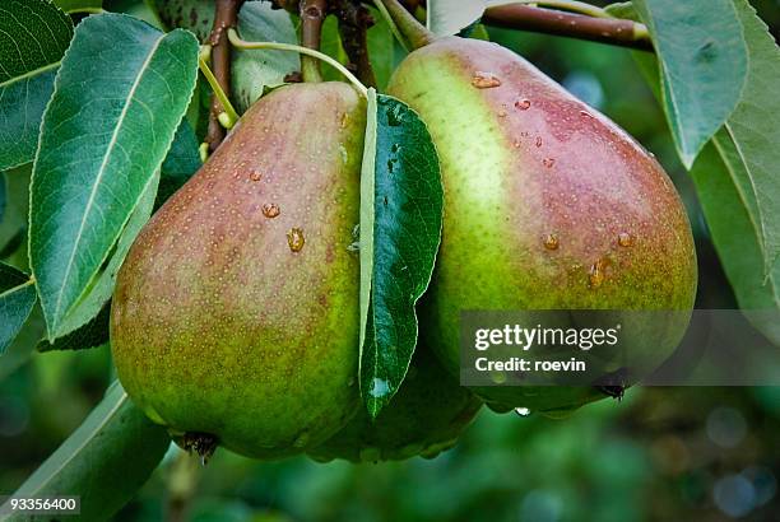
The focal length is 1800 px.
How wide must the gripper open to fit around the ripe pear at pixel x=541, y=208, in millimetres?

64 mm

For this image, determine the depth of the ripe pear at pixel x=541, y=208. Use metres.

0.421 m

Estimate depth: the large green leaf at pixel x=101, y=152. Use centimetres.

41.1 cm

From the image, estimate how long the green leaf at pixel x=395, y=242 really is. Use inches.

2.9 in

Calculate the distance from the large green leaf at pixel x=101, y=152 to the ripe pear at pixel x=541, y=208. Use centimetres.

10.2 cm

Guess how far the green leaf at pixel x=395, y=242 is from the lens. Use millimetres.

419 mm

